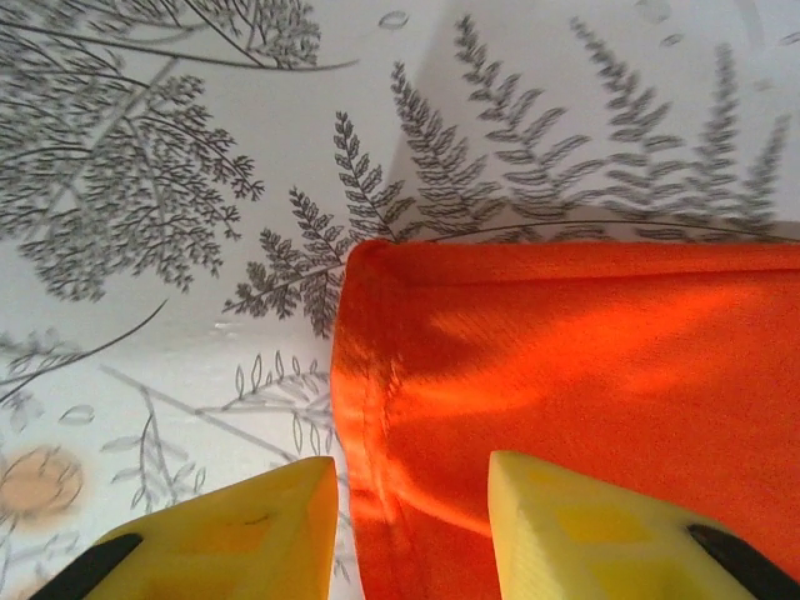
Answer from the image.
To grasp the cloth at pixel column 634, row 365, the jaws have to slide right.
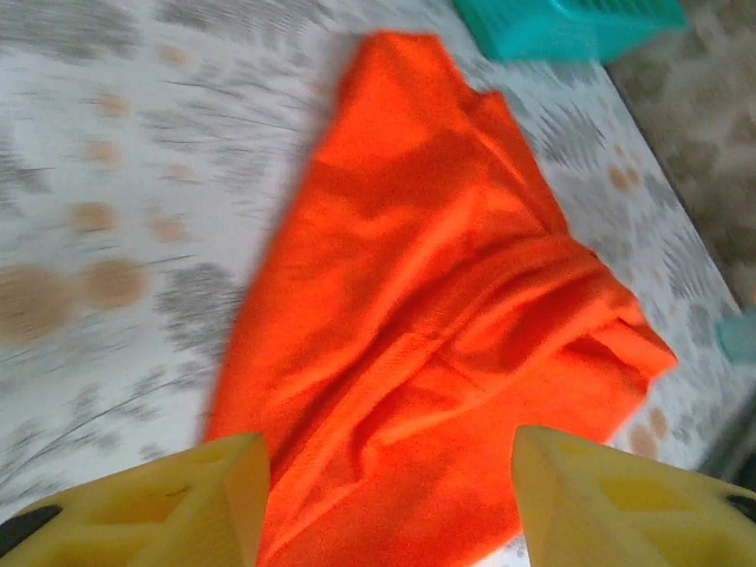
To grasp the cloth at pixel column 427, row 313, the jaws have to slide right.
